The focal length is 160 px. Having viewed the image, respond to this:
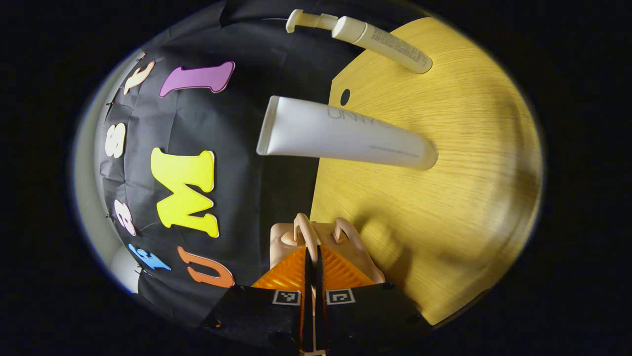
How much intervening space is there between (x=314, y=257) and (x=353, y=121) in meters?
0.120

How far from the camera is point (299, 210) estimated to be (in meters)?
0.492

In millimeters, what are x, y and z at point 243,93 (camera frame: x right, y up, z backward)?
(-220, 298, -374)

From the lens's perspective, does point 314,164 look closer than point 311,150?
No

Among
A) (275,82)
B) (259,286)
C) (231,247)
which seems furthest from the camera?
(231,247)

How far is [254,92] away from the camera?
381 millimetres

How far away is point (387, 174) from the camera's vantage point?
21.3cm

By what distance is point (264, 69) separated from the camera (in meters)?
0.366

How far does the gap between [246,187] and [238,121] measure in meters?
0.226

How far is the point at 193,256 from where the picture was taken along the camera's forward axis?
0.455 metres

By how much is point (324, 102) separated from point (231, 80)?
31.8 centimetres

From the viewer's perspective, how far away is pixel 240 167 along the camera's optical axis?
16.72 inches

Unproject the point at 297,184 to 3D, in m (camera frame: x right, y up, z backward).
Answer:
(-0.052, -0.017, -0.474)

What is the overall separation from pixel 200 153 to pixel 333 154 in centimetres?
47.1

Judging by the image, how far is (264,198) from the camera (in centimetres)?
45.9

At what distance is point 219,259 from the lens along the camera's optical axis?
1.564ft

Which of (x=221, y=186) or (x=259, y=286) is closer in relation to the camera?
(x=259, y=286)

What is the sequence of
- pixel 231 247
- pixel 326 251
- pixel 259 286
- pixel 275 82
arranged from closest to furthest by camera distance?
1. pixel 259 286
2. pixel 326 251
3. pixel 275 82
4. pixel 231 247

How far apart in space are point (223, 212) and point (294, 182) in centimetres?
26.4

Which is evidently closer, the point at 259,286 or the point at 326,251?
the point at 259,286

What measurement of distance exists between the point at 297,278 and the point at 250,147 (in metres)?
0.419

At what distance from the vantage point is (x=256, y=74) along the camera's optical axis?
0.365m

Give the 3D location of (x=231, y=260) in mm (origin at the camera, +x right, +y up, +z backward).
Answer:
(-336, -371, -487)
